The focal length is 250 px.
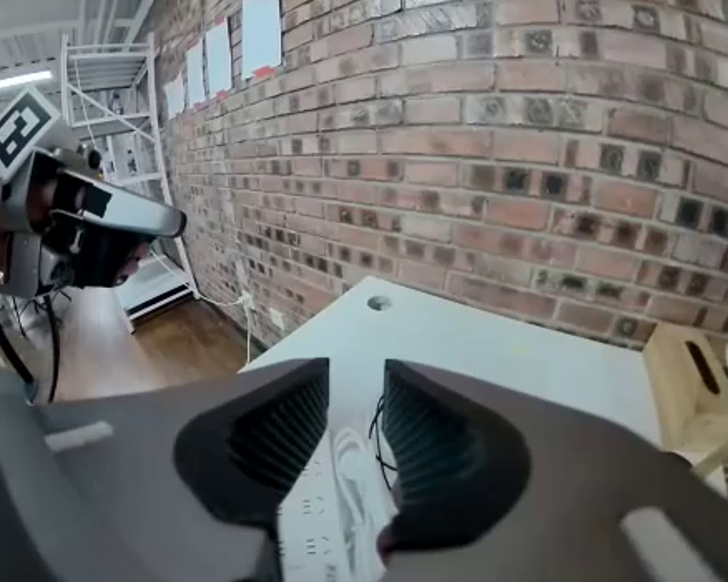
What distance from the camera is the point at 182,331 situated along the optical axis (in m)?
1.53

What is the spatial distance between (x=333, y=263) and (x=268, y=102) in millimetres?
542

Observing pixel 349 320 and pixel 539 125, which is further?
pixel 349 320

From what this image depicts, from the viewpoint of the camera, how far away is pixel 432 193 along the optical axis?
477mm

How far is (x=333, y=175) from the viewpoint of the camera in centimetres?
59.5

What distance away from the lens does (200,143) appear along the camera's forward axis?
92.5 centimetres

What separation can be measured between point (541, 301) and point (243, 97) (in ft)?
3.42

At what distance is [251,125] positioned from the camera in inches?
26.67

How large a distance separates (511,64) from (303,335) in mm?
628

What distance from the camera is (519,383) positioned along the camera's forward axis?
0.38 metres

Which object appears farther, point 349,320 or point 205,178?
point 205,178

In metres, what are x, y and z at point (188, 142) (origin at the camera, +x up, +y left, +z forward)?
(0.733, 0.930, 0.993)

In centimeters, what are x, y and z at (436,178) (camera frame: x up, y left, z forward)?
(22.1, -14.8, 45.8)

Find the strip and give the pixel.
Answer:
[328,521]

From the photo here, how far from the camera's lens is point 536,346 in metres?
0.44

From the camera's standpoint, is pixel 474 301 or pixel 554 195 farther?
pixel 474 301

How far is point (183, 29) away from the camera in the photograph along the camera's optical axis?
0.64m

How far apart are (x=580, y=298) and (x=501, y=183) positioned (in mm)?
276
